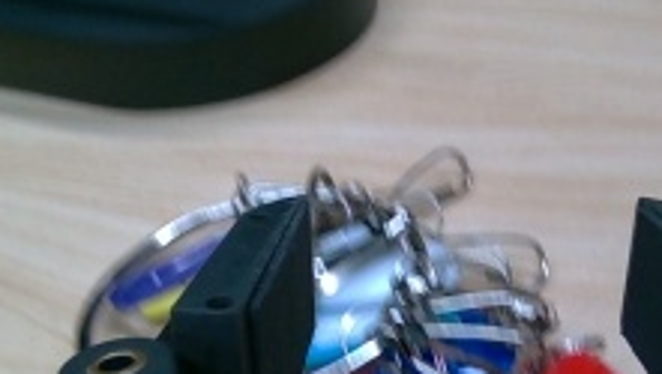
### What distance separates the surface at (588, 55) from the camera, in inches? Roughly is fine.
10 in

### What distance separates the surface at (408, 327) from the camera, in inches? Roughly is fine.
5 in

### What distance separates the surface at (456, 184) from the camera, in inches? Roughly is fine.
8 in

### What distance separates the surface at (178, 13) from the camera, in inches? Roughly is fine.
12 in

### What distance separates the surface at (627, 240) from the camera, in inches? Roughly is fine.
7 in

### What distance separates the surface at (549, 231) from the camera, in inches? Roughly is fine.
7 in

